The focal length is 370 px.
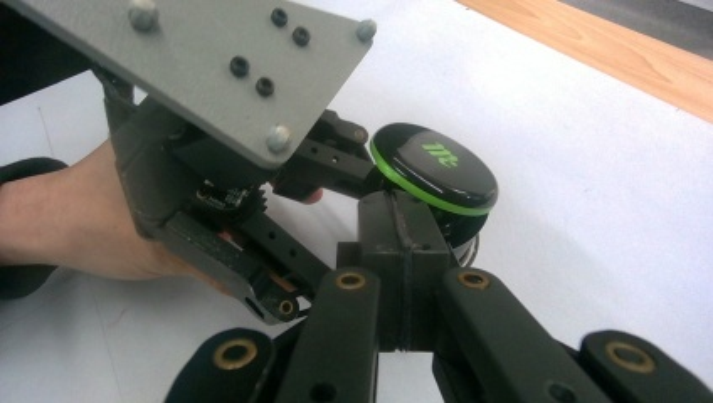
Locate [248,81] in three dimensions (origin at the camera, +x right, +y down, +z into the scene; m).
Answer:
(-0.025, -0.027, 0.083)

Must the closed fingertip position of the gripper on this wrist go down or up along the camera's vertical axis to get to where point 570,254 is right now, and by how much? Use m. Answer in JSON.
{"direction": "down", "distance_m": 0.024}

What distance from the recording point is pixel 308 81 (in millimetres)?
93

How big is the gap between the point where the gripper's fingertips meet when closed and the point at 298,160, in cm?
5.8

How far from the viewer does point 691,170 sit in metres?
0.226

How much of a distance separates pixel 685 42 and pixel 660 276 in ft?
5.194

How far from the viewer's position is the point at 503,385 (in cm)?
4.6

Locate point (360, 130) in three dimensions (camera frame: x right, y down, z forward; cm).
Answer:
(0.2, -3.3, 16.9)

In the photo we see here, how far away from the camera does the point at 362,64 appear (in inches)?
12.64

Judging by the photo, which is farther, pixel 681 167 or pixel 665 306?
pixel 681 167

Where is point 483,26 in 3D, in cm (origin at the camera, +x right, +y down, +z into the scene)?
(11.6, -16.0, 33.2)

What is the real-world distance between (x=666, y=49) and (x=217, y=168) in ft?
1.309

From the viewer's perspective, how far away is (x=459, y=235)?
0.129 meters

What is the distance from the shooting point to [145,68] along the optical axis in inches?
2.82

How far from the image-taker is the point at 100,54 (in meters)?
0.069

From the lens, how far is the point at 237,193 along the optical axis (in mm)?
124

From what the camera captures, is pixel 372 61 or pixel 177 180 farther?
pixel 372 61

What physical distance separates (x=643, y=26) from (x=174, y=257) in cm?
179.1

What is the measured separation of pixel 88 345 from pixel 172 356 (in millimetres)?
54

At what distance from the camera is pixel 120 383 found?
0.195 metres

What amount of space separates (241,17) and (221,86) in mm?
20

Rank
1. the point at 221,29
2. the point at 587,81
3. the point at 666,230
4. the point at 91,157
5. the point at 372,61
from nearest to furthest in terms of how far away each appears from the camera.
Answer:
1. the point at 221,29
2. the point at 91,157
3. the point at 666,230
4. the point at 587,81
5. the point at 372,61

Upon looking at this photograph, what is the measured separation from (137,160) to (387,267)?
0.090 m

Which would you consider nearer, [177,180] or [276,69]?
[276,69]

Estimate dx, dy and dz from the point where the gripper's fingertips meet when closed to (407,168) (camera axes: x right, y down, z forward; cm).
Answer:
(0.9, -1.8, 1.5)

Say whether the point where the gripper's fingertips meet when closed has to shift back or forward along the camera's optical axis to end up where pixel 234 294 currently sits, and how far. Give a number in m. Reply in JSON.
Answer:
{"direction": "forward", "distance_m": 0.021}

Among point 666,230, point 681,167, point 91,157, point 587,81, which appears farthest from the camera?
point 587,81
